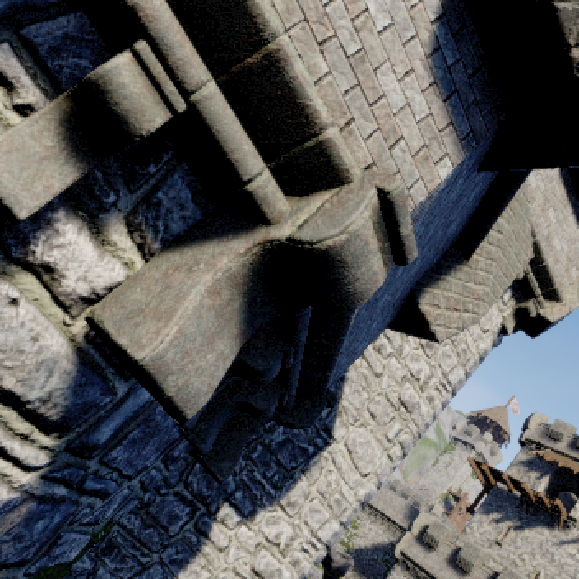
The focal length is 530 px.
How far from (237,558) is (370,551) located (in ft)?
187

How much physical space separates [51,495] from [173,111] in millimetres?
2273

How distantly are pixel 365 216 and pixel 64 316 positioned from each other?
57.2 inches

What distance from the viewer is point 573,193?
35.6ft

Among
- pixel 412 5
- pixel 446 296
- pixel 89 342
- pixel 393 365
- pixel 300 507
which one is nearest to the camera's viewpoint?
pixel 89 342

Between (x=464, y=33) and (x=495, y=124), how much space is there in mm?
569

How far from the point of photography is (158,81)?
6.82ft

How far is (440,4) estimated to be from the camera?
279cm

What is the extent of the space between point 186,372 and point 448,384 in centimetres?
860

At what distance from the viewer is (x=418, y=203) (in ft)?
9.64

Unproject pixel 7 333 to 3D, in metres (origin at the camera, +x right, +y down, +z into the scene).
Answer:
(-1.25, 0.19, 2.25)

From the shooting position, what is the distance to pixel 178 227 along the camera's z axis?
8.60 ft

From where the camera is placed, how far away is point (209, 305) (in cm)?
238

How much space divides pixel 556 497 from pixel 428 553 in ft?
45.9

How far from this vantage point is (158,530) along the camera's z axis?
23.8 ft

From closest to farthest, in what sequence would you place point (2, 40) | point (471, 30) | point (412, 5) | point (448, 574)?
point (2, 40), point (412, 5), point (471, 30), point (448, 574)

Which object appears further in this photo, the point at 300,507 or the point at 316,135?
the point at 300,507

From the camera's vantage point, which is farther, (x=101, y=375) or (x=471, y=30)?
(x=471, y=30)

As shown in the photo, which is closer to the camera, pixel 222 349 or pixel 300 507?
pixel 222 349

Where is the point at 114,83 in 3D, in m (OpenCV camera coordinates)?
(-0.70, -0.82, 2.00)

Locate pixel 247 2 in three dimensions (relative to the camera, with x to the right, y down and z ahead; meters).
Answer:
(-0.18, -1.18, 2.09)

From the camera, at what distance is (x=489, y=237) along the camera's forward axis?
6.00m

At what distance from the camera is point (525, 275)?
1054 centimetres
